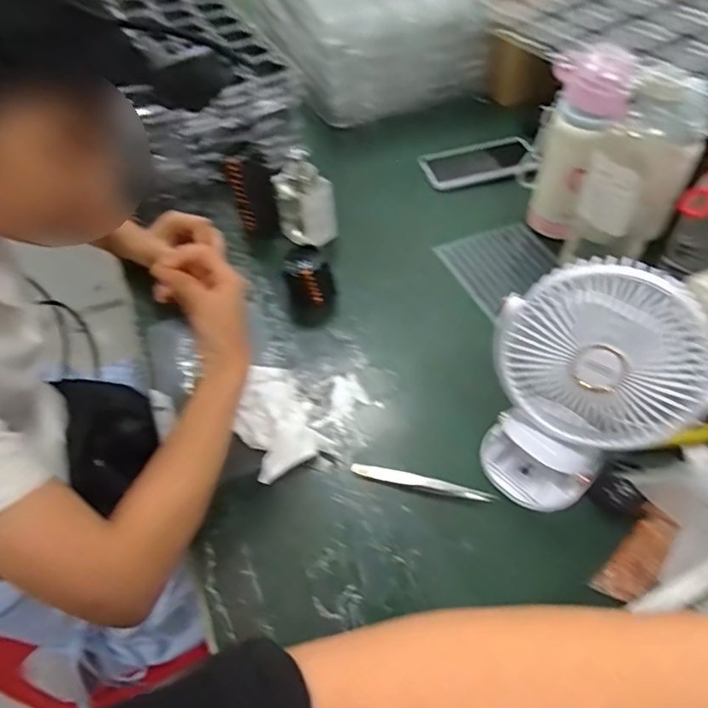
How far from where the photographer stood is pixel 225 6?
984 millimetres

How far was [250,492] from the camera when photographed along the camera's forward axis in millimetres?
502

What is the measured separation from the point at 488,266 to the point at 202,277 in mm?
371

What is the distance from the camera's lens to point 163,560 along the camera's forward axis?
17.67 inches

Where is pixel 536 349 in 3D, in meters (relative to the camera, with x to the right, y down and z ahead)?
(0.142, -0.003, 0.415)

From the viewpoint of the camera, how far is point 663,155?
0.53 meters

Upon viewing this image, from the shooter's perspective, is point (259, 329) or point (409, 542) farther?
point (259, 329)

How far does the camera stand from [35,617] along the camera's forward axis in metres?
0.68

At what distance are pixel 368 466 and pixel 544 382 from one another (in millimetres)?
177

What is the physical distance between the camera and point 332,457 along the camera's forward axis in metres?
0.52

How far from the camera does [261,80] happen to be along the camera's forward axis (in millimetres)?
766

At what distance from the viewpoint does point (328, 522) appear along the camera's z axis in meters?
0.47

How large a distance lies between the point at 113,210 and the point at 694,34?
59.8 cm

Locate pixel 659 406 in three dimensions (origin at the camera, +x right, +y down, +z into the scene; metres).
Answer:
(0.232, 0.040, 0.397)

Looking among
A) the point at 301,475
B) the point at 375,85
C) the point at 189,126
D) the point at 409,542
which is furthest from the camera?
the point at 375,85

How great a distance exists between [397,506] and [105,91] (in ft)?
1.33

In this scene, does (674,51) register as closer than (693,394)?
No

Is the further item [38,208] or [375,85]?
[375,85]

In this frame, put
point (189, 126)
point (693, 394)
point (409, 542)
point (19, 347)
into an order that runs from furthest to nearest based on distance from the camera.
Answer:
point (189, 126)
point (19, 347)
point (409, 542)
point (693, 394)

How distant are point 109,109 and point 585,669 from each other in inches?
19.44

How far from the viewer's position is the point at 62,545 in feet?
1.36

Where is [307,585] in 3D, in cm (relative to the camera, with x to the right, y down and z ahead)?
(-3.7, 18.8, 43.8)

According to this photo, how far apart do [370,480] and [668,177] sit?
0.44 meters
